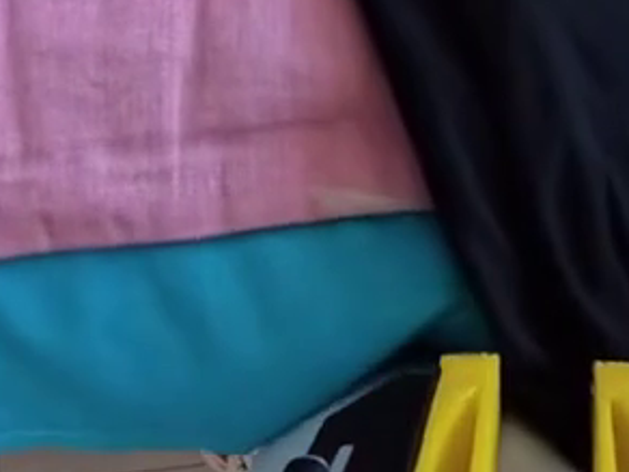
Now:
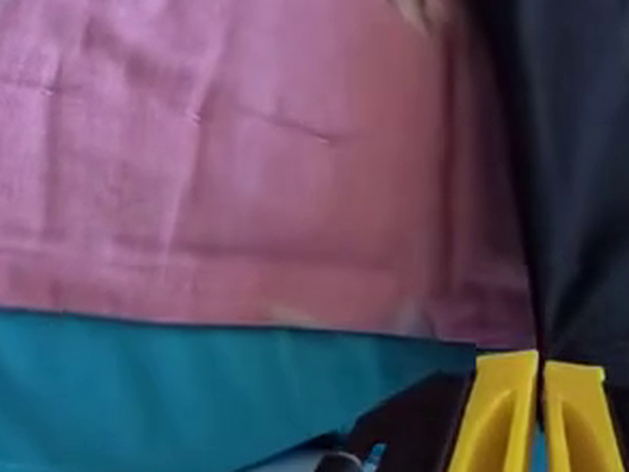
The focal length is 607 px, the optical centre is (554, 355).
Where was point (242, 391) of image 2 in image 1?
[307, 304]
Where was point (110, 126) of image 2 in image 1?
[84, 8]
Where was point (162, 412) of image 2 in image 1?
[212, 346]
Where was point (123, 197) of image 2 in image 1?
[112, 88]
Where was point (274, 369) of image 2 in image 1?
[344, 271]
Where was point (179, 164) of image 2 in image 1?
[178, 32]
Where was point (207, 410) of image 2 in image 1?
[267, 334]
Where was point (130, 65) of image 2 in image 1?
out of view
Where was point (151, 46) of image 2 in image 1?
out of view
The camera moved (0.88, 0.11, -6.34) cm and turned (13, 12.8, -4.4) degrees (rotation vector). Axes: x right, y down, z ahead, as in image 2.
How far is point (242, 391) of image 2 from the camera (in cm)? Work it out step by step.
Same point in image 1: (307, 304)
Lens distortion: too large to triangulate
Depth ≈ 21.7 cm
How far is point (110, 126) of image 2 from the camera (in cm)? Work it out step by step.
Same point in image 1: (84, 8)
Lens distortion: too large to triangulate
Depth ≈ 17.2 cm
